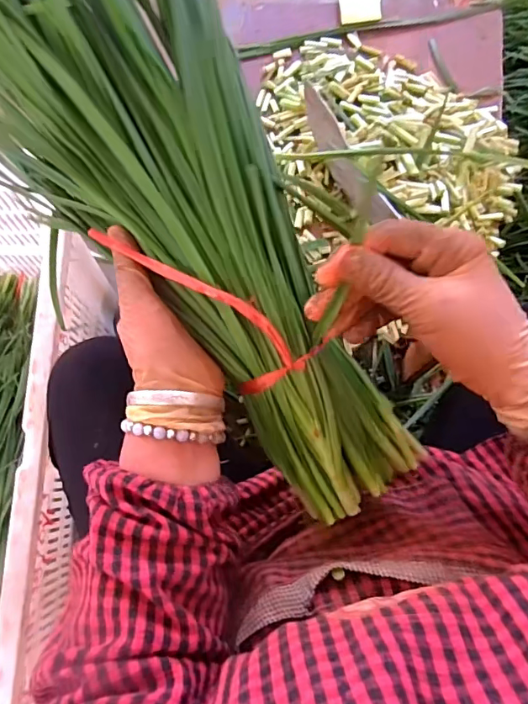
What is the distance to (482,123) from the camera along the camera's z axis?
58.7 cm

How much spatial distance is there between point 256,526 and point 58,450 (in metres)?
0.210

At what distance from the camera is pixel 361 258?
29.6 centimetres

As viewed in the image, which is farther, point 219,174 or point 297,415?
point 297,415

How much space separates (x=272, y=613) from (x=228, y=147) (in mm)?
295

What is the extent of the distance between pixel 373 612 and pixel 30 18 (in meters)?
0.380

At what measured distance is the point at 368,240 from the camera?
0.298 metres

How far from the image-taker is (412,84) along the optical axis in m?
0.609

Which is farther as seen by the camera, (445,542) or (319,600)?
(445,542)

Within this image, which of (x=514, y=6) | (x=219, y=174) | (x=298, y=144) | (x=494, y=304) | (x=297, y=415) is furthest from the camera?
(x=514, y=6)

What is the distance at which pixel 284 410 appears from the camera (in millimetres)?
345

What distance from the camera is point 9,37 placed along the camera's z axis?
0.913 ft

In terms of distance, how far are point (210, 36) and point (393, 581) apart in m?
0.353

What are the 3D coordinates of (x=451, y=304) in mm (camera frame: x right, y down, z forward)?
(98, -26, 273)

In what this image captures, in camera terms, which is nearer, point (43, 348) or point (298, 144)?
point (43, 348)

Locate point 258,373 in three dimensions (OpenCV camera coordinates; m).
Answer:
(-0.005, 0.014, 0.343)

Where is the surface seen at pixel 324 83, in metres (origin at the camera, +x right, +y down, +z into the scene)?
(0.072, -0.329, 0.608)

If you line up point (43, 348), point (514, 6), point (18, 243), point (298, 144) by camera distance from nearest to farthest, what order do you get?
point (43, 348) → point (298, 144) → point (18, 243) → point (514, 6)

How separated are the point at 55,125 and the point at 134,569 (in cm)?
27.9

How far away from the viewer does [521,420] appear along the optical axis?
29.7 centimetres

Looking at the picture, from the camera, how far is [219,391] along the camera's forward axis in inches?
13.61

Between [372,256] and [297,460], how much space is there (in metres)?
0.148

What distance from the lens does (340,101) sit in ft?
1.976
